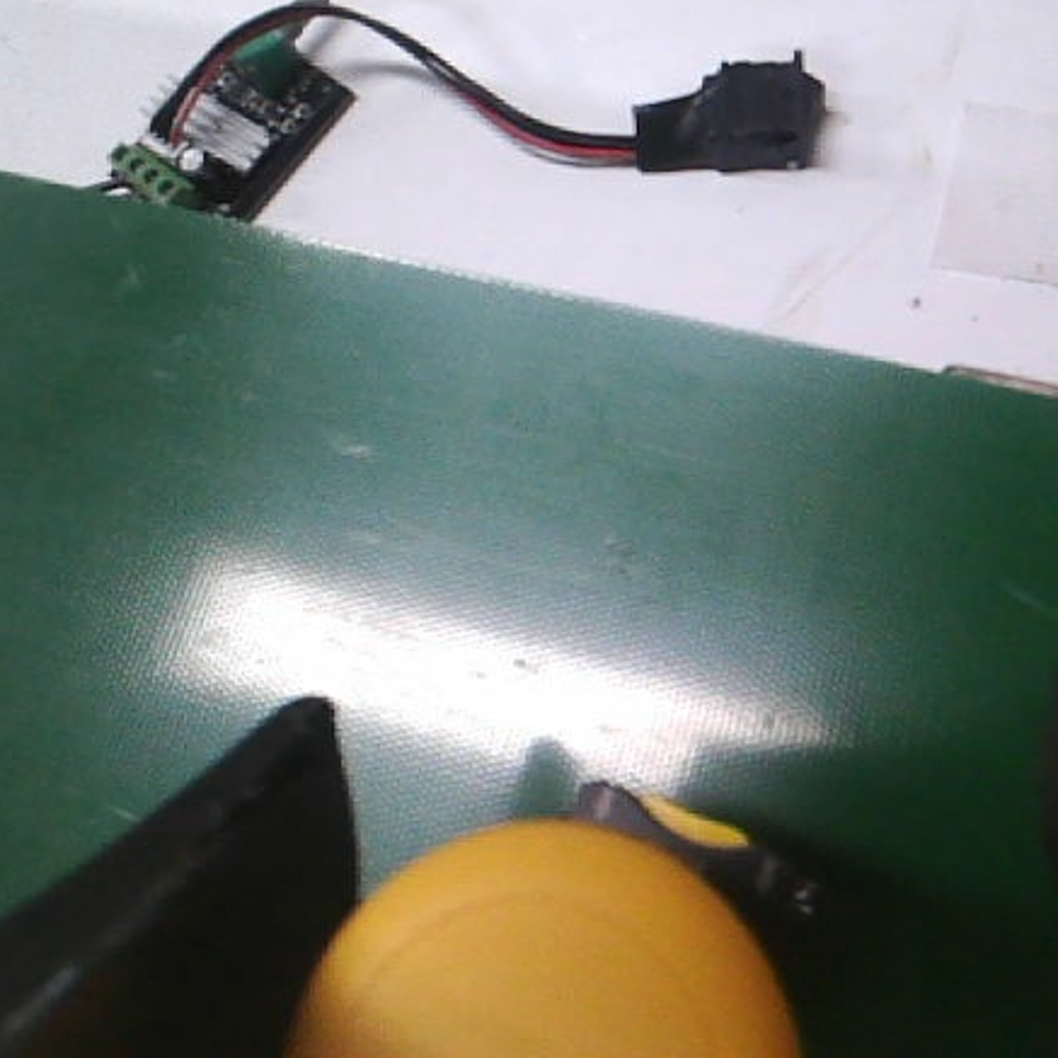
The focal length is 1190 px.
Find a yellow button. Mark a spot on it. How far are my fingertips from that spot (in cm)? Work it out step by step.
Where the fingertips would meet: pixel (712, 776), depth ≈ 11.7 cm
Yellow button: pixel (541, 938), depth ≈ 8.3 cm
Forward = object depth - fingertip depth = 8.3 - 11.7 = -3.4 cm
Right of the fingertips ≈ -1.3 cm
Down from the fingertips ≈ 0.2 cm
Total distance = √(forward² + right² + down²) = √((-3.4)² + (-1.3)² + 0.2²) = 3.6 cm
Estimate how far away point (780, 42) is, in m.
0.28
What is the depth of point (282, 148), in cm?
27.9
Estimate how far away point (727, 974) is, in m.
0.08
